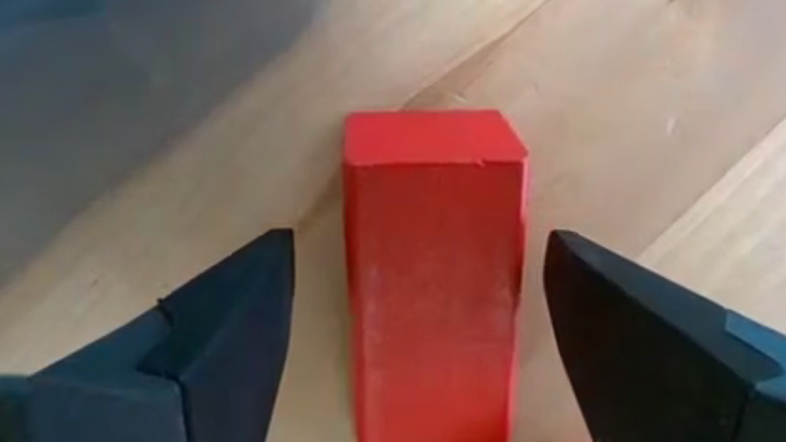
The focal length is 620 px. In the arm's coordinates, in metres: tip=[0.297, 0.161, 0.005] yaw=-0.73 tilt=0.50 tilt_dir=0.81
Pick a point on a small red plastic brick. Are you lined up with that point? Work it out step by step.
Small red plastic brick: at (433, 276)
Where the gripper would land: (415, 264)
Gap right in the picture ~ 0.003 m
Gap up in the picture ~ -0.002 m
Picture right, in the arm's axes = (cos(yaw), sin(yaw)) = (cos(-0.73), sin(-0.73)) = (0.745, -0.667)
Picture up, in the arm's axes = (-sin(yaw), cos(yaw)) = (0.667, 0.745)
Move = gap right * picture right + gap up * picture up = 0.003 * (0.745, -0.667) + (-0.002) * (0.667, 0.745) = (0.001, -0.003) m
Target = tip + move = (0.297, 0.161) + (0.001, -0.003) = (0.298, 0.158) m
Length of the move = sqrt(0.001**2 + (-0.003)**2) = 0.003 m
Lined up (within 0.02 m)? 0.003 < 0.02, so yes
